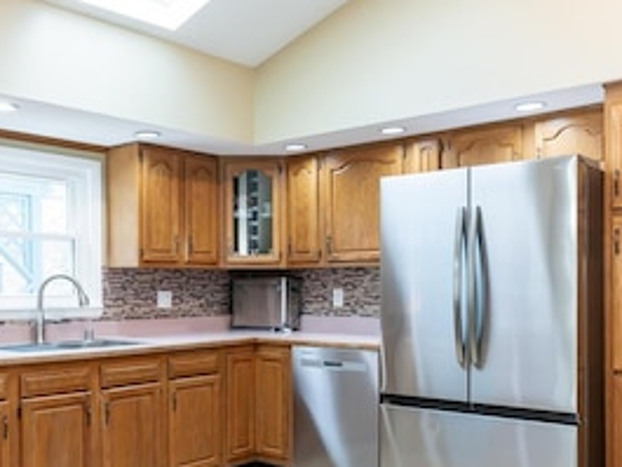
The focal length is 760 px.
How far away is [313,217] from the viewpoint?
4719 millimetres

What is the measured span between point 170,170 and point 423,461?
2264 millimetres

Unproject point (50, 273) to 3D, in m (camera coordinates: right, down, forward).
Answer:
(-1.52, 0.23, 4.29)

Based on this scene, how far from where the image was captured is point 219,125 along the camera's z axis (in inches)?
172

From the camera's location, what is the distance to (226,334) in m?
4.72

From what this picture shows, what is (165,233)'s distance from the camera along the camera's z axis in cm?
452

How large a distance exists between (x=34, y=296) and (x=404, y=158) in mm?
2238

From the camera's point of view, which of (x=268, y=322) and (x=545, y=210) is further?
(x=268, y=322)

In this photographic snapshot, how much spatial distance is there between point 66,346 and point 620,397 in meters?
2.75

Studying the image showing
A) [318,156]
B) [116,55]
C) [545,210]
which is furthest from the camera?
[318,156]

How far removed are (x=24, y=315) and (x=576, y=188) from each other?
2.86 meters

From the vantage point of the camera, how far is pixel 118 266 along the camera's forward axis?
4.45 metres

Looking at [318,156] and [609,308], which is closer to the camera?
[609,308]

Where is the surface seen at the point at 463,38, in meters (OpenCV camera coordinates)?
(0.70, -0.91, 3.73)

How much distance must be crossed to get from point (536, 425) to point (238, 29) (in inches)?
98.6

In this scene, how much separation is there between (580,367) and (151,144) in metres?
2.63

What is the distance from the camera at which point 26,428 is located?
3.32 metres

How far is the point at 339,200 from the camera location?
15.1 ft

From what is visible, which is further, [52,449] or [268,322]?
[268,322]

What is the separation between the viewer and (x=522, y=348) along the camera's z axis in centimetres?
325

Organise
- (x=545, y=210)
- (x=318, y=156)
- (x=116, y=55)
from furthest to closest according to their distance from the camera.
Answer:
(x=318, y=156), (x=116, y=55), (x=545, y=210)

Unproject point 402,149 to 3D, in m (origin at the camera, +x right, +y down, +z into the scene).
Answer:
(0.50, -0.47, 4.38)

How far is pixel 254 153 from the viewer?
486cm
